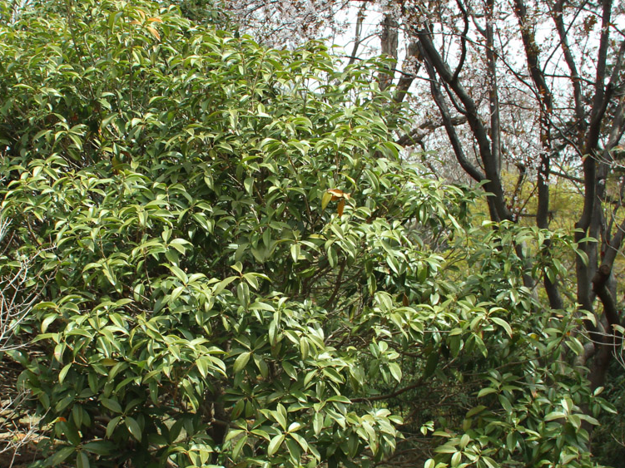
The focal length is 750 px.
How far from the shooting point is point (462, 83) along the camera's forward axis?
7.17 m

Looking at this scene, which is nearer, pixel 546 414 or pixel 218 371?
pixel 218 371

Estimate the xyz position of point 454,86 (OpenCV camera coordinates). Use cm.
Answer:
(102, -108, 585)

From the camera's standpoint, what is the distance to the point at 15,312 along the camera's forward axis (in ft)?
10.0

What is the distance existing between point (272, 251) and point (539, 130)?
401 centimetres

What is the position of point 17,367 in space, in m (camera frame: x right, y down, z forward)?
(-1.53, 0.69, 3.72)

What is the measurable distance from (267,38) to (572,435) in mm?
4581

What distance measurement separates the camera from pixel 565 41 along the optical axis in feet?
20.4

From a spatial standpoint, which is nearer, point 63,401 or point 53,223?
point 63,401

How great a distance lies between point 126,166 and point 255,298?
36.7 inches

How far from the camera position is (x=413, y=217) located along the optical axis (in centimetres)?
369

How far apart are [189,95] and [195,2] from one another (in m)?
2.87

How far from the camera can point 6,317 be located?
3081mm

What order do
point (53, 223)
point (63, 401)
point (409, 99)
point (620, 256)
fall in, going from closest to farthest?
point (63, 401), point (53, 223), point (620, 256), point (409, 99)

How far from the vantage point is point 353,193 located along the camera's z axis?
3528 mm

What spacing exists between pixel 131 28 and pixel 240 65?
60cm

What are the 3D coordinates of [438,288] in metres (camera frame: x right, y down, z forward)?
(0.56, 0.25, 3.49)

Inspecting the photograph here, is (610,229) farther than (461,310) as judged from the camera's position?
Yes

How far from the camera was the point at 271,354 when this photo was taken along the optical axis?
2924mm

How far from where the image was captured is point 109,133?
11.5ft

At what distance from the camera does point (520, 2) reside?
6020 mm

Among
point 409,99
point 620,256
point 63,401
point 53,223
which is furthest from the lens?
point 409,99

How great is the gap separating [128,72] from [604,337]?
159 inches
